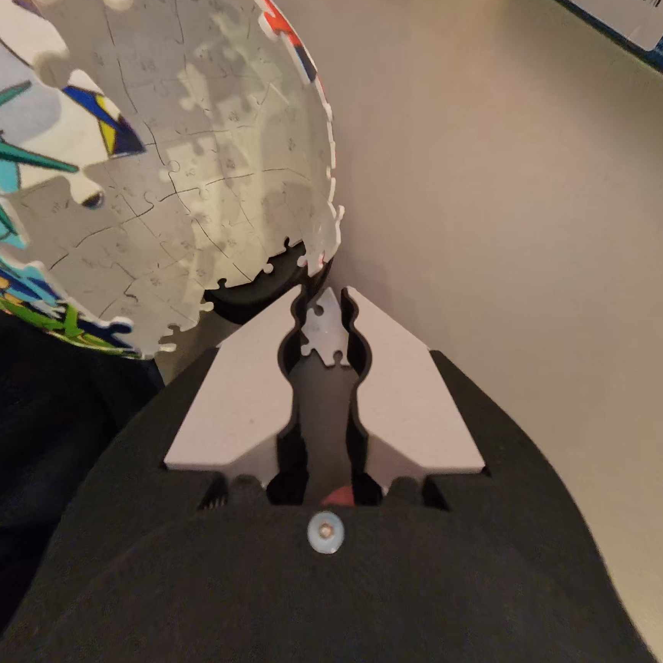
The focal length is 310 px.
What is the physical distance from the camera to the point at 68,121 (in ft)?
0.19

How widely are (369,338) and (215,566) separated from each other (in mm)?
69

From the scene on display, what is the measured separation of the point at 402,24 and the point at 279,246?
14.4 centimetres

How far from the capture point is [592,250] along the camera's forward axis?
12.8 cm

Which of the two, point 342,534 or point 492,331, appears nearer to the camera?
point 342,534

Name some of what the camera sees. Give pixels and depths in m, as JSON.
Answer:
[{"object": "beige table", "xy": [514, 230], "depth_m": 0.138}]

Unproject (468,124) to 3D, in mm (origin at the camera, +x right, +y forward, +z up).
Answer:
(67, 150, 103)

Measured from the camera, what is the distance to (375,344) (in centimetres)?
9.8

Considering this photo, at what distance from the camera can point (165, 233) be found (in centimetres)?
14.9

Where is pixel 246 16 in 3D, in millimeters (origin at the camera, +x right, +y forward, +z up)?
(-23, 80, 86)

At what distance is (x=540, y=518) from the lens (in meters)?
0.06

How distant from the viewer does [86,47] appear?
0.06 m

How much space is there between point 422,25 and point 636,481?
0.768 feet

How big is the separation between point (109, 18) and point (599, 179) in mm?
174

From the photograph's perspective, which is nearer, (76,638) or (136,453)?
(76,638)

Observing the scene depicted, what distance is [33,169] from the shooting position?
0.06 metres

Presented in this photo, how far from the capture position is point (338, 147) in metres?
0.17

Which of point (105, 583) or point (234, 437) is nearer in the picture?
point (105, 583)
